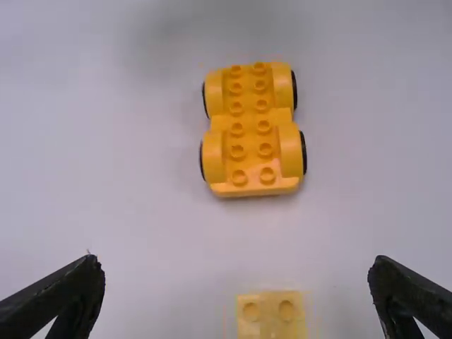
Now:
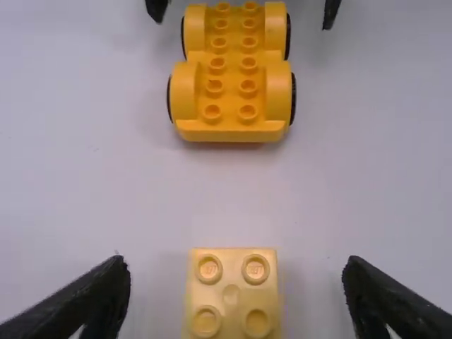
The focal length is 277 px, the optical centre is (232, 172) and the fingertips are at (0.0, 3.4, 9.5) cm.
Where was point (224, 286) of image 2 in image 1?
[264, 325]
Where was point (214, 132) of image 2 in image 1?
[242, 192]
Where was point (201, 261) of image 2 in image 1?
[245, 307]
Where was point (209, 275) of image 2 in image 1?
[251, 317]
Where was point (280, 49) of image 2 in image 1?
[289, 106]
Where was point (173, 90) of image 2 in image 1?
[205, 159]
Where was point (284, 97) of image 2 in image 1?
[296, 156]
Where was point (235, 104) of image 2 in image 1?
[256, 167]
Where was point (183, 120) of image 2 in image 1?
[216, 183]
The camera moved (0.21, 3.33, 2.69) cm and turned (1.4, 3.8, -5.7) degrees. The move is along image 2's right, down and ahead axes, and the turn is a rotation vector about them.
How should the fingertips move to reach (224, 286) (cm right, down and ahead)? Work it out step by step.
In image 1: (264, 325)
Lens distortion: small
Corrected for the turn = (264, 325) rotated by (-1.4, -3.8, 5.7) degrees = (230, 335)
Shift in y = 335 − 286 = 49 px
Pixels from centre = 335 − 172 = 163 px
Depth = (focal length × move down − pixels from centre × move ahead) / shift = (277 × 3.33 − 163 × 2.69) / 49 = (922.41 − 438.47) / 49 = 483.94 / 49 = 9.9 cm
Right of the camera = (x − centre x) × depth / focal length = (224 − 232) × 9.9 / 277 = -0.3 cm
Down from the camera = (y − centre y) × depth / focal length = (286 − 172) × 9.9 / 277 = 4.1 cm
Offset = (right, down, depth) − fingertips = (-0.3, 4.1, 9.9) − (0.0, 3.4, 9.5) = (-0.3, 0.7, 0.4) cm
Between the fingers? yes
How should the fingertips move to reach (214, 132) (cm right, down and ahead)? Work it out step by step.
In image 1: (242, 192)
Lens distortion: small
Corrected for the turn = (242, 192) rotated by (-1.4, -3.8, 5.7) degrees = (221, 199)
Shift in y = 199 − 132 = 67 px
Pixels from centre = 199 − 172 = 27 px
Depth = (focal length × move down − pixels from centre × move ahead) / shift = (277 × 3.33 − 27 × 2.69) / 67 = (922.41 − 72.63) / 67 = 849.78 / 67 = 12.7 cm
Right of the camera = (x − centre x) × depth / focal length = (214 − 232) × 12.7 / 277 = -0.8 cm
Down from the camera = (y − centre y) × depth / focal length = (132 − 172) × 12.7 / 277 = -1.8 cm
Offset = (right, down, depth) − fingertips = (-0.8, -1.8, 12.7) − (0.0, 3.4, 9.5) = (-0.8, -5.2, 3.2) cm
Between the fingers? no
